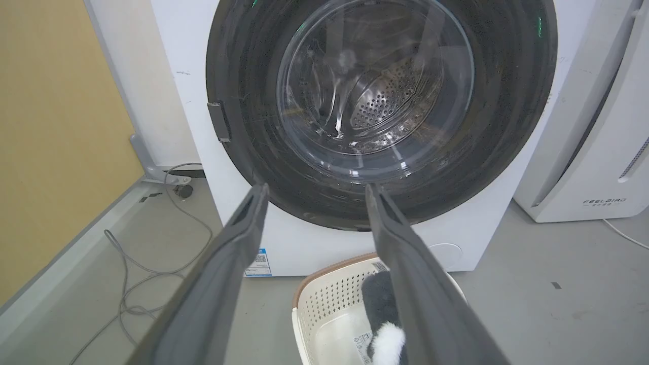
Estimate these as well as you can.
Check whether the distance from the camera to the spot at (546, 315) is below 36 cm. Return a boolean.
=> False
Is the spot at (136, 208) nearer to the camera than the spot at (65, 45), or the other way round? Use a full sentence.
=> Checking the spot at (65, 45) against the spot at (136, 208), the one with less depth is the spot at (65, 45).
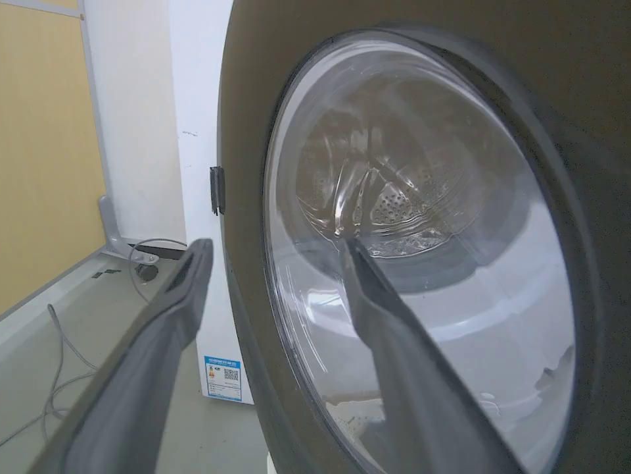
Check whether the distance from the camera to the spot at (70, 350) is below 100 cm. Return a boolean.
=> True
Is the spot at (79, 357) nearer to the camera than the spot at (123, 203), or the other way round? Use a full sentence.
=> Checking the spot at (123, 203) against the spot at (79, 357), the one with less depth is the spot at (79, 357).
